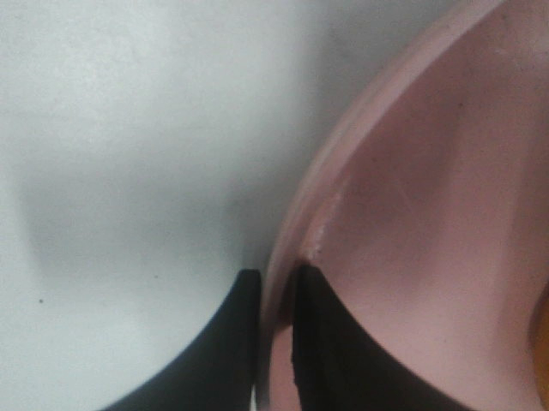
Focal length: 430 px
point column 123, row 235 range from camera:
10.6 centimetres
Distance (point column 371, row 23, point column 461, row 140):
3.5 centimetres
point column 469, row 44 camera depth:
9.5 centimetres
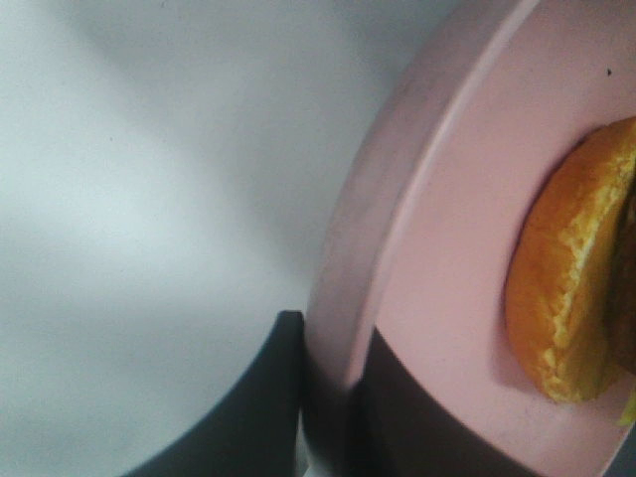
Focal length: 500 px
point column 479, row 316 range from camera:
15.7 centimetres
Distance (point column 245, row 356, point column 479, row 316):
13.0 centimetres
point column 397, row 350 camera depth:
13.1 centimetres
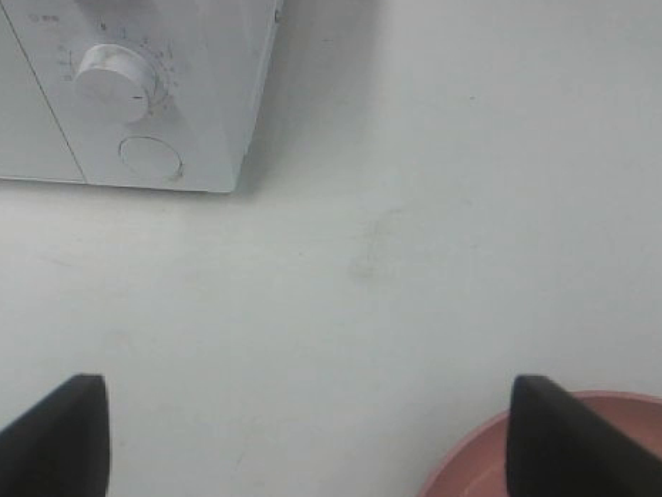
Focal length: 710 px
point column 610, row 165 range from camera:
45.3 centimetres
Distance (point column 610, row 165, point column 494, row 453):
21.5 centimetres
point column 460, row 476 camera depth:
32.2 centimetres
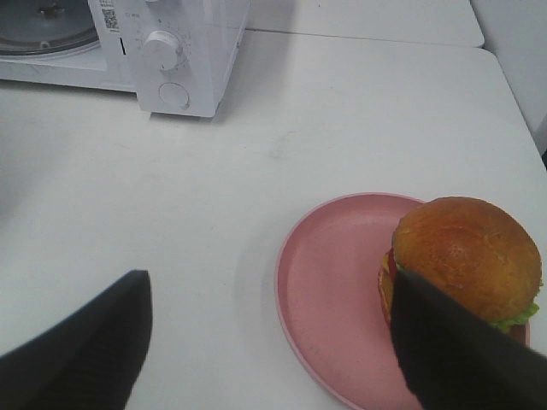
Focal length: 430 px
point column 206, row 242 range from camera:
41.9 centimetres
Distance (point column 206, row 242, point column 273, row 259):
6.8 centimetres
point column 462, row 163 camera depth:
50.5 centimetres
